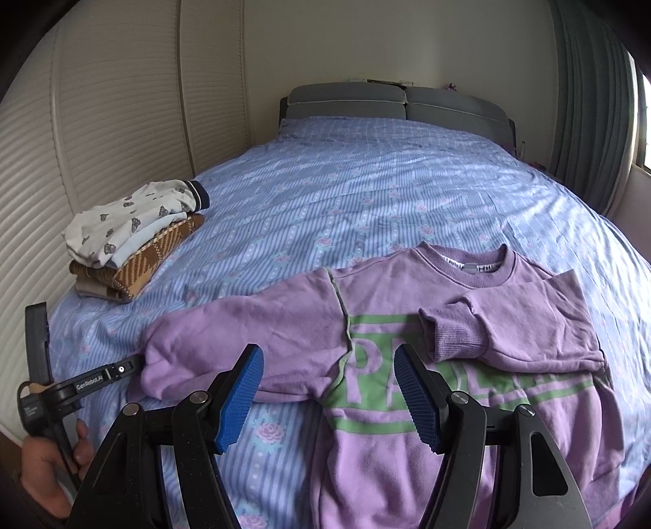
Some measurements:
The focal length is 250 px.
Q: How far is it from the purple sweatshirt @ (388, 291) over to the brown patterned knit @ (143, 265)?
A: About 353 mm
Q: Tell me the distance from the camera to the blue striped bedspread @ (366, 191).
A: About 480 mm
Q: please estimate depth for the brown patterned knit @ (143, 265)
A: About 306 mm
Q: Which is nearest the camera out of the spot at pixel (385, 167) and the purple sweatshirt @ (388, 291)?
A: The purple sweatshirt @ (388, 291)
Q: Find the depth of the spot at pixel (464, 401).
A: About 67 mm
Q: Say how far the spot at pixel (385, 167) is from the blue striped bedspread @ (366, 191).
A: About 217 mm
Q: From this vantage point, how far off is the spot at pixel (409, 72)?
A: About 1459 mm
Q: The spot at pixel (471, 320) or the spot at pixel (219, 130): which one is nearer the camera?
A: The spot at pixel (471, 320)
